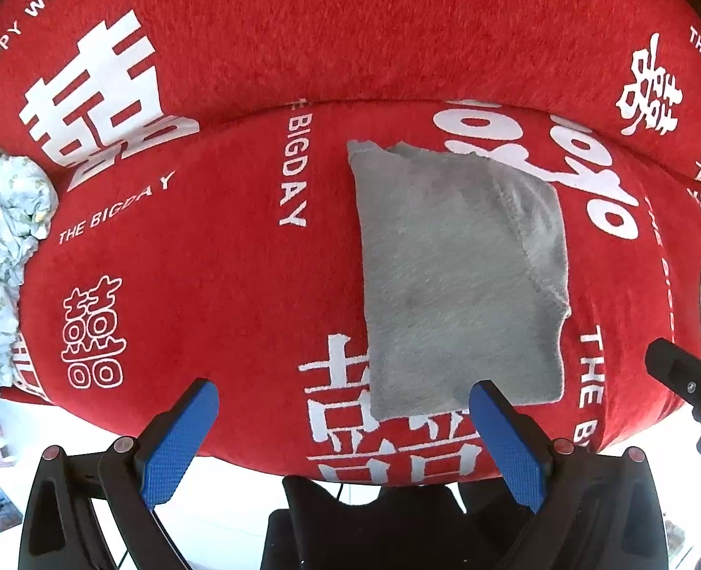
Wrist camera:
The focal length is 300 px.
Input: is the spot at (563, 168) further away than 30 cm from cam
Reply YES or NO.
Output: YES
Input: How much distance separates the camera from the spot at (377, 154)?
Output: The camera sees the spot at (377, 154) at a depth of 32.0 cm.
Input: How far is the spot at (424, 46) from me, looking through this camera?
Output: The spot at (424, 46) appears at a camera distance of 27.3 cm.
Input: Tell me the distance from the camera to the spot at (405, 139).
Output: From the lens, the spot at (405, 139) is about 37.8 cm away.
